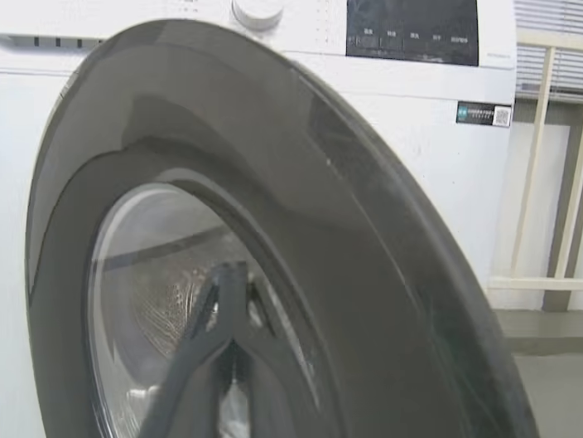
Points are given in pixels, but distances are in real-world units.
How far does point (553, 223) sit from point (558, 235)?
48 mm

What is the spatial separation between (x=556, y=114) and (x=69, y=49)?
137.9 centimetres

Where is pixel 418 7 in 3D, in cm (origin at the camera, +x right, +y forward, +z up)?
(14.8, 48.0, 24.6)

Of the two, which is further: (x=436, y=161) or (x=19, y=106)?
(x=436, y=161)

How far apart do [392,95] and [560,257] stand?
128.2cm

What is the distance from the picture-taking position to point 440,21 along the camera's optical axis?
19.07 inches

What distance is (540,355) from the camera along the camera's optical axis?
1368 mm

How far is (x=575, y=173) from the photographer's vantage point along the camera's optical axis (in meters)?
1.333

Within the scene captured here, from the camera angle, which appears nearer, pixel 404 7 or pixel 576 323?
pixel 404 7

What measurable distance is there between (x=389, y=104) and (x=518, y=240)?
3.845ft

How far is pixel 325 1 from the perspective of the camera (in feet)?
1.489

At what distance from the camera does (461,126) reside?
0.490 m

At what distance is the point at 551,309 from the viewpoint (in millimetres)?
1569

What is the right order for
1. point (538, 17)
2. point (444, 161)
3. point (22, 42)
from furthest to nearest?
point (538, 17) > point (444, 161) > point (22, 42)

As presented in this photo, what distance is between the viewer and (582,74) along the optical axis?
4.036 feet

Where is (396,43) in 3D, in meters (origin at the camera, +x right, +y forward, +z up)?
(0.119, 0.473, 0.200)

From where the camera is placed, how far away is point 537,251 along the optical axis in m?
1.478
